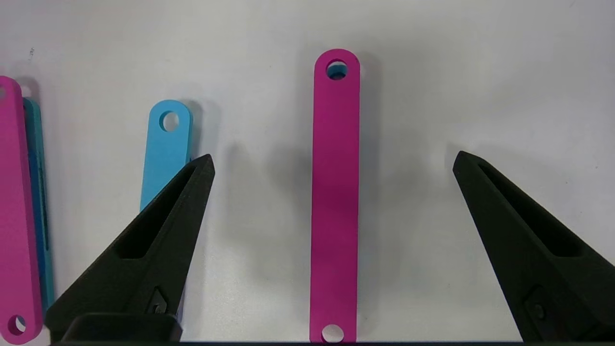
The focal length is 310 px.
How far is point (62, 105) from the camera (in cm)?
16.1
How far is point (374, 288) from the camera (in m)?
0.14
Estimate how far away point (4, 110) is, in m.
0.15
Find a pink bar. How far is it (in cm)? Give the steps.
Pixel: (335, 192)
Edges: (333, 325), (337, 49)
Size in the image = sqrt((337 - 333)^2 + (325 - 49)^2) = 276 px
True size: about 11.7 cm
Depth = focal length * true size / size in the image = 310 * 11.7 / 276 = 13.1 cm
